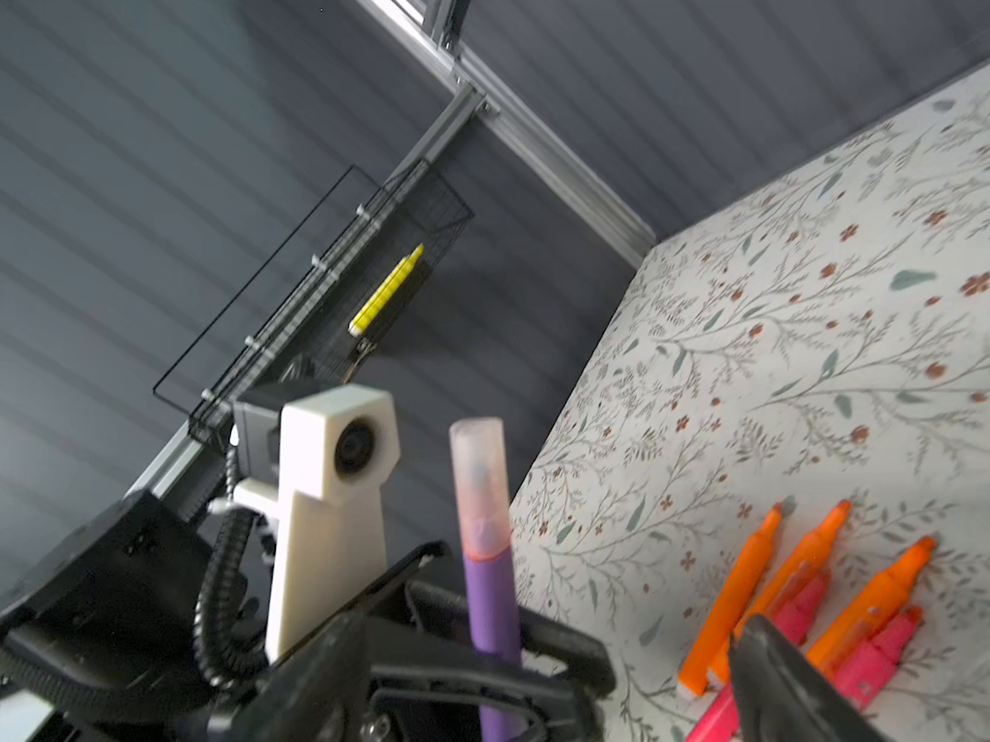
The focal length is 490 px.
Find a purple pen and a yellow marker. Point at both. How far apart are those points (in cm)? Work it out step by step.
Purple pen: at (476, 437), depth ≈ 13.6 cm
Yellow marker: at (403, 269), depth ≈ 55.9 cm
Difference across the image ≈ 19.2 cm
Depth difference = 55.9 − 13.6 = 42.3 cm
Straight-line distance = √(difference across the image² + depth difference²) = √(19.2² + 42.3²) = 46.5 cm
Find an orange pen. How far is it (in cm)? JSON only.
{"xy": [755, 556], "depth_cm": 30.1}
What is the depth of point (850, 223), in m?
0.435
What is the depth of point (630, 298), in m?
0.792
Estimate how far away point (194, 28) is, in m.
0.631
